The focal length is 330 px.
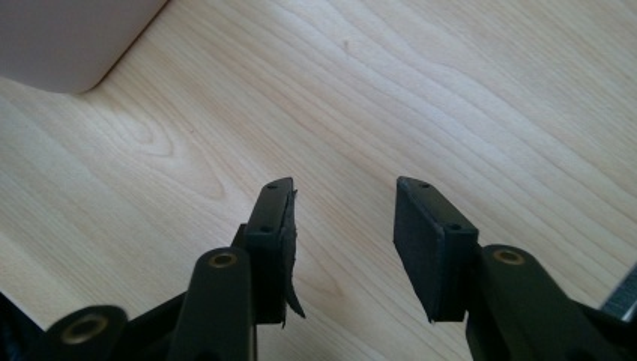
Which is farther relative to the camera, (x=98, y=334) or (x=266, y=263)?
(x=266, y=263)

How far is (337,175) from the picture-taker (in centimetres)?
17.1

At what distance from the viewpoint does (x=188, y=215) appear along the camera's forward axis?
0.175 meters

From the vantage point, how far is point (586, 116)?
0.163m

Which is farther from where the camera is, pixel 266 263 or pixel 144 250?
pixel 144 250

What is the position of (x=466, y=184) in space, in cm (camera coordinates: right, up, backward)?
(7.6, -0.2, -16.6)

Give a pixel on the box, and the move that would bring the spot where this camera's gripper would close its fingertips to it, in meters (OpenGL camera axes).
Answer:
(68, 38), offset (-0.121, 0.071, -0.034)

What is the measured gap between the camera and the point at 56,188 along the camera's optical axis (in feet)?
0.592

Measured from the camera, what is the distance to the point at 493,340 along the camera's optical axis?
0.195 ft

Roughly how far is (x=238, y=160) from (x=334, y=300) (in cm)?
8.9

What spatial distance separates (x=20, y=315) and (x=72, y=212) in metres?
0.066

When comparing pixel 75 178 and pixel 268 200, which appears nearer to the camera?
pixel 268 200

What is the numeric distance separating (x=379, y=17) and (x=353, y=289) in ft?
0.470

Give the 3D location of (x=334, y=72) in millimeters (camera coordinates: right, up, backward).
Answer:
(9, 57, -173)

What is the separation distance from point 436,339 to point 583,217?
0.095m

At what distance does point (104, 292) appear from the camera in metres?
0.177

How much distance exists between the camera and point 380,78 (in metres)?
0.171

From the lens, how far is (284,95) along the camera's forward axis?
174 millimetres
